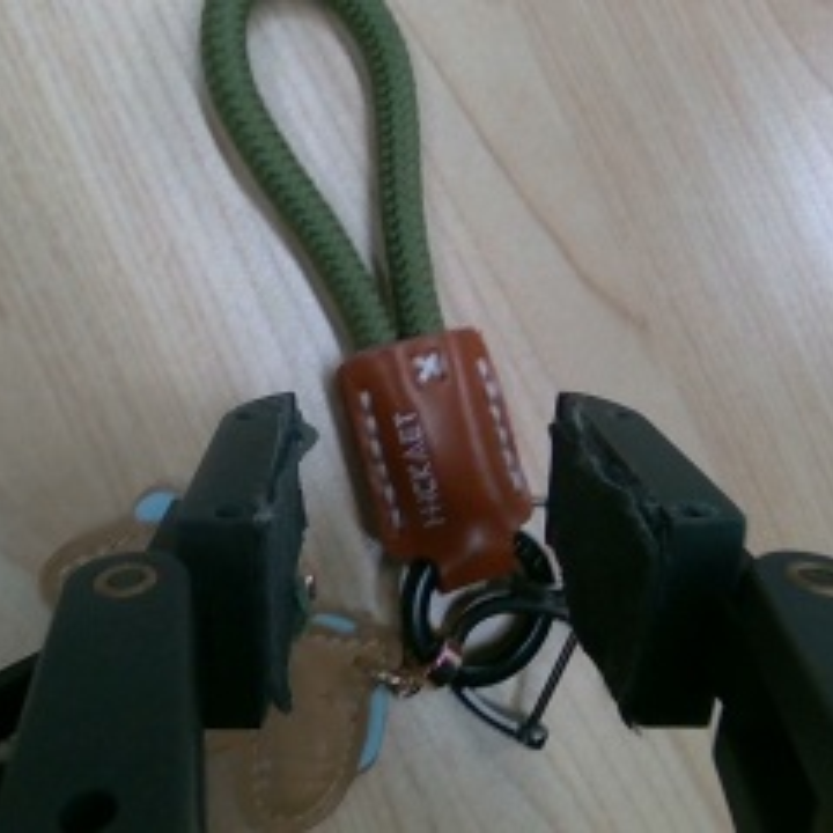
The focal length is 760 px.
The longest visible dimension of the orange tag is 3.9 cm.
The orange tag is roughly 2.3 cm across.
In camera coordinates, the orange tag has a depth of 11.3 cm.
